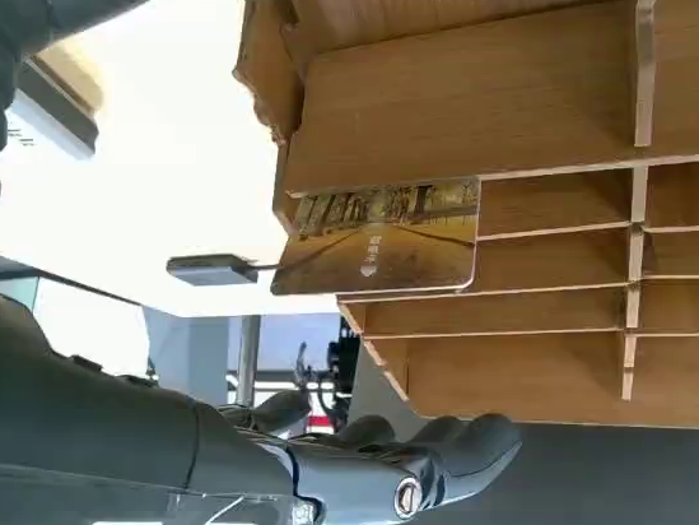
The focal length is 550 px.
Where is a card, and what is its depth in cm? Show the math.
Pixel: (382, 238)
Edges: (289, 239), (476, 232)
Span in the image = √((476 − 289)² + (239 − 232)²) = 187 px
Real span ≈ 5.3 cm
Distance = focal length × real span / span in the image = 550 × 5.3 / 187 = 15.6 cm
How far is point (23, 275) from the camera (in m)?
3.48
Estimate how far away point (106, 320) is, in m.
3.90
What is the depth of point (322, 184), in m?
0.16
